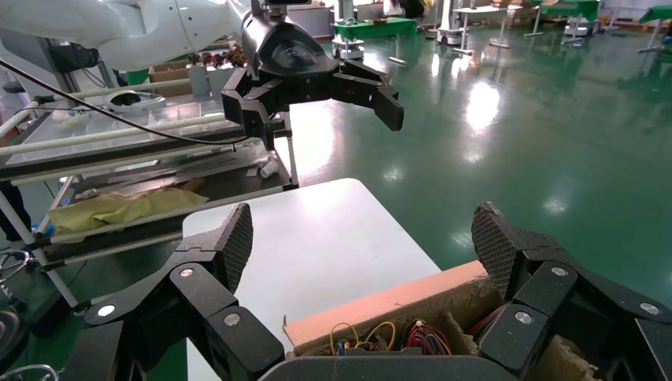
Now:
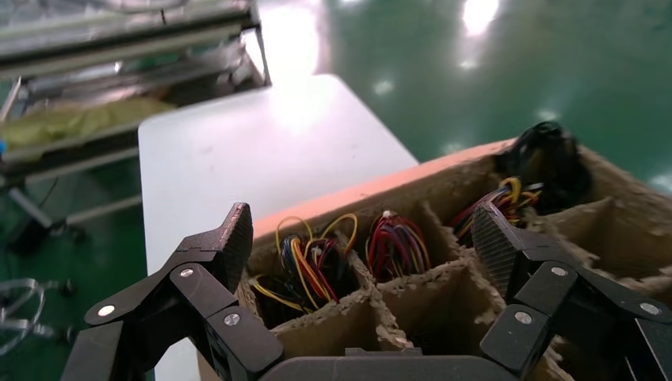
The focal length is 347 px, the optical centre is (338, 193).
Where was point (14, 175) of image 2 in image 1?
[56, 256]
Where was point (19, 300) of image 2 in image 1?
out of view
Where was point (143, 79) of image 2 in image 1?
[180, 171]
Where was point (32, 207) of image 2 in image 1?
[62, 287]
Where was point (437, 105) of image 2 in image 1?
[446, 199]
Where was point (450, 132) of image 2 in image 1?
[460, 224]
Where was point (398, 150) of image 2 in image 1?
[416, 251]
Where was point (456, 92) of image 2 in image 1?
[463, 187]
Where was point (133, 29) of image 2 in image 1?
[185, 133]
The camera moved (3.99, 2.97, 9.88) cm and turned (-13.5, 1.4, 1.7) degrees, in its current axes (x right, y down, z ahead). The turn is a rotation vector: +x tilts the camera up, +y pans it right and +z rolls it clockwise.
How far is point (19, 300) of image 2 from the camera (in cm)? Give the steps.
In image 1: out of view, so can't triangulate
Estimated depth ≈ 134.0 cm
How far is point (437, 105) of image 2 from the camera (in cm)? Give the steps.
In image 1: (446, 199)
Lens distortion: small
Without the rotation = (446, 199) rotated by (13.5, -1.4, -1.7) degrees = (438, 113)
Shift in y = 113 - 105 = 8 px, too small to triangulate
Estimated depth ≈ 232.8 cm
